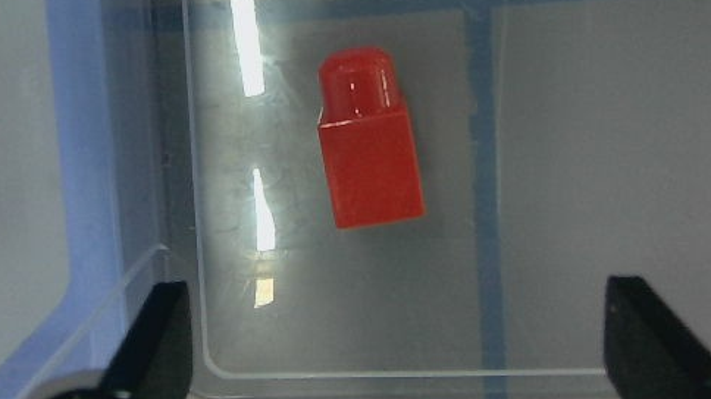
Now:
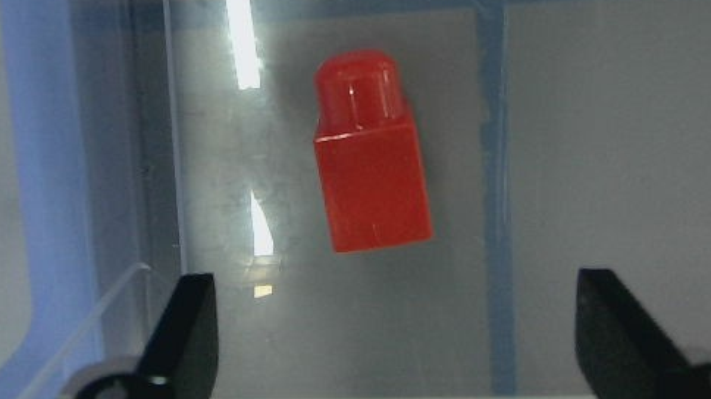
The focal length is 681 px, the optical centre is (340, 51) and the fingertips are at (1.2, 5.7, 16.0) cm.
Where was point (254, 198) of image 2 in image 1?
[264, 183]
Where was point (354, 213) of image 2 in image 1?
[354, 192]
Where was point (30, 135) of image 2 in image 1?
[68, 120]
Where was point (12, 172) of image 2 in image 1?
[54, 151]
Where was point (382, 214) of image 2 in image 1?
[379, 193]
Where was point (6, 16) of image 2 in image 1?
[51, 15]
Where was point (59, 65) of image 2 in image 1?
[93, 59]
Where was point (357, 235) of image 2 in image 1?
[357, 212]
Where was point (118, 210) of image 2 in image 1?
[141, 193]
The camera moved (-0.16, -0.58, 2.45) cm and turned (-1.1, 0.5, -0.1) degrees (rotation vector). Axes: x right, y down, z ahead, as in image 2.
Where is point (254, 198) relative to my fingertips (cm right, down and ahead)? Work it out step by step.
In image 1: (264, 183)
Lens distortion: small
Corrected for the turn = (264, 183) rotated by (1.1, -0.5, 0.1) degrees = (258, 169)
Parallax in y = 169 − 198 = -29 px
Pixels from centre = 169 − 51 = 118 px
Depth = (focal length × move down − pixels from centre × move ahead) / parallax = (681 × (-0.58) − 118 × 2.45) / (-29) = (-394.98 − 289.1) / (-29) = -684.08 / (-29) = 23.6 cm
Right of the camera = (x − centre x) × depth / focal length = (254 − 340) × 23.6 / 681 = -3.0 cm
Down from the camera = (y − centre y) × depth / focal length = (198 − 51) × 23.6 / 681 = 5.1 cm
From the fingertips = (right, down, depth) − fingertips = (-3.0, 5.1, 23.6) − (1.2, 5.7, 16.0) = (-4.2, -0.6, 7.6) cm
Would the fingertips close on that exact spot? no
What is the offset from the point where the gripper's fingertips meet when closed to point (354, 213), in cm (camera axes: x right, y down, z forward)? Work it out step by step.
In image 1: (354, 192)
Lens distortion: small
Corrected for the turn = (354, 192) rotated by (1.1, -0.5, 0.1) degrees = (348, 178)
Parallax in y = 178 − 213 = -35 px
Pixels from centre = 178 − 51 = 127 px
Depth = (focal length × move down − pixels from centre × move ahead) / parallax = (681 × (-0.58) − 127 × 2.45) / (-35) = (-394.98 − 311.15) / (-35) = -706.13 / (-35) = 20.2 cm
Right of the camera = (x − centre x) × depth / focal length = (354 − 340) × 20.2 / 681 = 0.4 cm
Down from the camera = (y − centre y) × depth / focal length = (213 − 51) × 20.2 / 681 = 4.8 cm
From the fingertips = (right, down, depth) − fingertips = (0.4, 4.8, 20.2) − (1.2, 5.7, 16.0) = (-0.8, -0.9, 4.2) cm
Would the fingertips close on that exact spot? no
